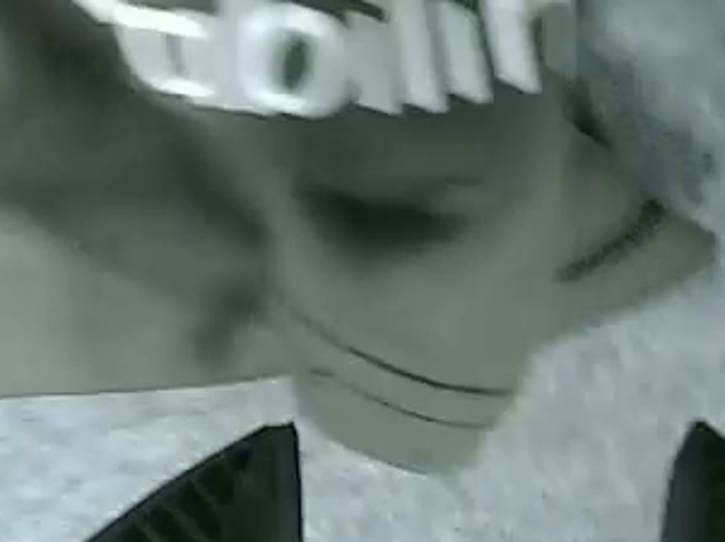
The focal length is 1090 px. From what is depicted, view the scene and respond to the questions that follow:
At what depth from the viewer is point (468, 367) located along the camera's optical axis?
12.4 centimetres

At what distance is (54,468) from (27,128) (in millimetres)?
67

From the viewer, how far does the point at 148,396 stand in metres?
0.16

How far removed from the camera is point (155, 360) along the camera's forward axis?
13.2 centimetres

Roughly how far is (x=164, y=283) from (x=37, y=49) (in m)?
0.03

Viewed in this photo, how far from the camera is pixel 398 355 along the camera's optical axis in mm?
122

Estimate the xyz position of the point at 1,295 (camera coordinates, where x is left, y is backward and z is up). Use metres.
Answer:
(0.043, -0.130, -0.003)

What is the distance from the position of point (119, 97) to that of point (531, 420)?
0.09 meters

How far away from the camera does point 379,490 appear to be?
0.18 metres

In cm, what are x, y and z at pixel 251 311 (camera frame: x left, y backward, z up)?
(1.3, -12.9, -0.5)

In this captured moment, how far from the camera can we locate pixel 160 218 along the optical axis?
0.12m

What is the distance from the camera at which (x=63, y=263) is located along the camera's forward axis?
125mm

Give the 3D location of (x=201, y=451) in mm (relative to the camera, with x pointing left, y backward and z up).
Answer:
(25, -169, -28)

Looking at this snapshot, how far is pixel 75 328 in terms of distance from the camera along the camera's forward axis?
13.0cm

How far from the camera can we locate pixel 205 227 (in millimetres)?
126
